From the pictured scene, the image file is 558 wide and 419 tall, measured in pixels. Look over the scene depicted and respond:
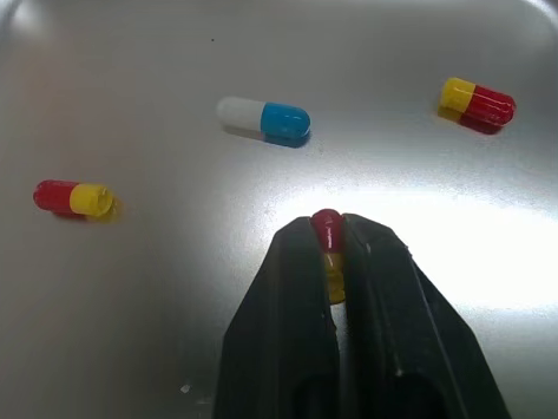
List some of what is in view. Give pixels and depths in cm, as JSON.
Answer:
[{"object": "white-and-blue capsule", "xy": [263, 118], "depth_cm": 11.2}, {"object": "red-yellow capsule", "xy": [326, 223], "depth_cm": 10.0}]

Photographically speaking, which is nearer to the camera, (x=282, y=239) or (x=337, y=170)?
(x=282, y=239)

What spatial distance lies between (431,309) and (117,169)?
0.287ft

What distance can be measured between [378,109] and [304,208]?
33 millimetres

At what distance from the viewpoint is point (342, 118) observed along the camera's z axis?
4.69 inches

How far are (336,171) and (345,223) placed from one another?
21 mm

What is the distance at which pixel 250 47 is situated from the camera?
0.130 meters

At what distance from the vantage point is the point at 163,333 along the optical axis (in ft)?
0.348

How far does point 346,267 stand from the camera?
9.2cm

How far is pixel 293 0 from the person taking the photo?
0.436 feet

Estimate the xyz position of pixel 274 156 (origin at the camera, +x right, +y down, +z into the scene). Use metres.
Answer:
(-0.001, -0.014, 0.117)

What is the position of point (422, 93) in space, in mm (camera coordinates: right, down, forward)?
(38, -30, 119)

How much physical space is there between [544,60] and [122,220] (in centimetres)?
11.4

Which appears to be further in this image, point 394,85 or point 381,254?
point 394,85

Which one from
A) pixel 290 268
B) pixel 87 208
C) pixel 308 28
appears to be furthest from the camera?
pixel 308 28

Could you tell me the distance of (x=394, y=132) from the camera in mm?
116

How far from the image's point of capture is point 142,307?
4.31 inches

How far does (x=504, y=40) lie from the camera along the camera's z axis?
11.8 cm
